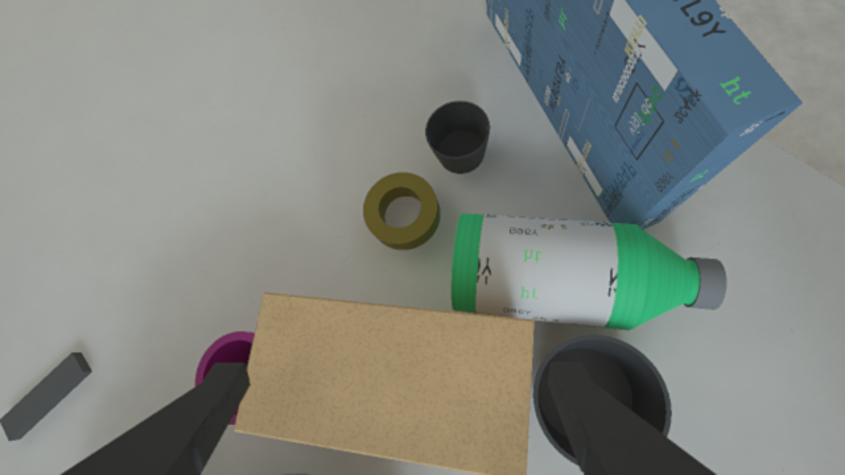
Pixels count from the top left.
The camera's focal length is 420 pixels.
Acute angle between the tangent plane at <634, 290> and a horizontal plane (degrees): 25°
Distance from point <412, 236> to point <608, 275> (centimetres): 13.1cm
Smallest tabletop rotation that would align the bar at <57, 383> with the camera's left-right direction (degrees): 44°
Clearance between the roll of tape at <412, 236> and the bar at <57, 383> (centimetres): 25.2cm
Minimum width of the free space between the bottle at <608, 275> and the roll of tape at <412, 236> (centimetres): 2.2cm
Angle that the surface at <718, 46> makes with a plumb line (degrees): 90°
